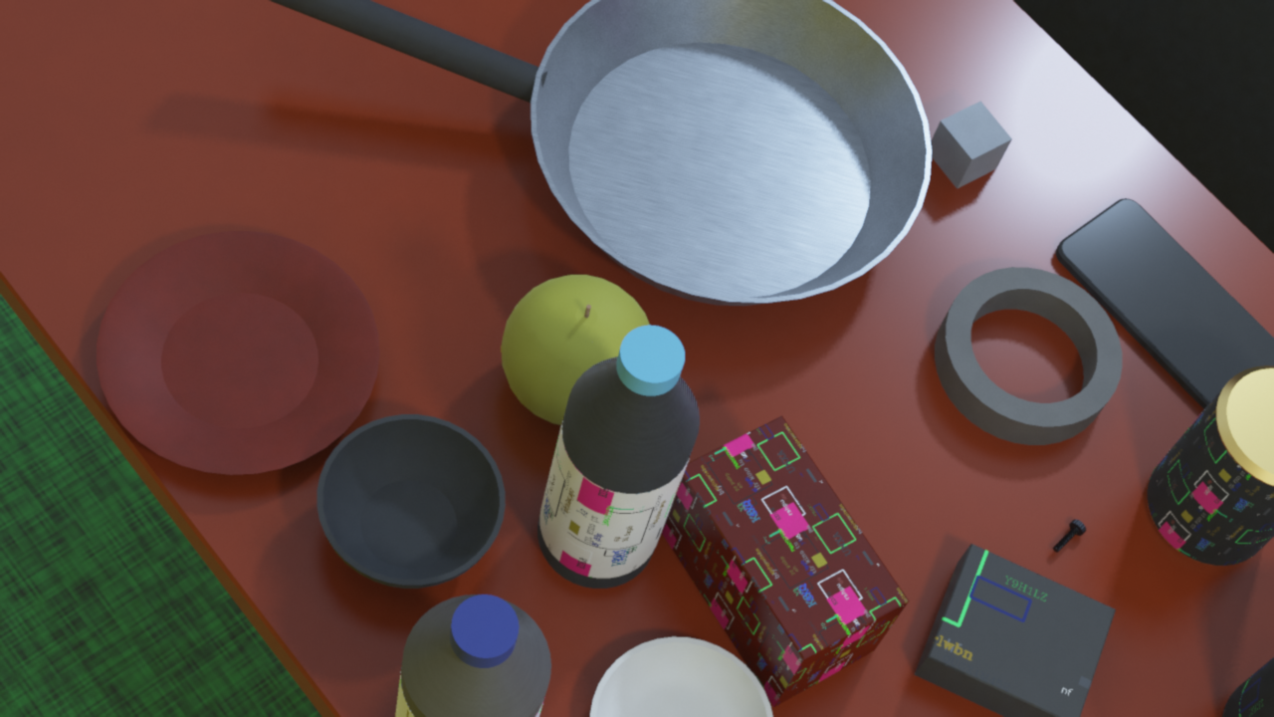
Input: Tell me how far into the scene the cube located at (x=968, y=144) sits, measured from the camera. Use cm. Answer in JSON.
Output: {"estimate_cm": 122.0}
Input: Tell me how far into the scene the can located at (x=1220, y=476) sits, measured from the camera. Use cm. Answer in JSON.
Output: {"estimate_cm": 107.0}
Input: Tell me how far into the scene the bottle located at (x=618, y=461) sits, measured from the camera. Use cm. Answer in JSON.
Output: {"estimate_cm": 95.4}
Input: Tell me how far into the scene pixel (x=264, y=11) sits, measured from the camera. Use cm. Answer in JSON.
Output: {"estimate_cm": 123.2}
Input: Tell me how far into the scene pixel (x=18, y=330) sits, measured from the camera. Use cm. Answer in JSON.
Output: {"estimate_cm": 212.4}
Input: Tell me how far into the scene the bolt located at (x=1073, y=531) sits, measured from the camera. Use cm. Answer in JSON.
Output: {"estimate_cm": 113.2}
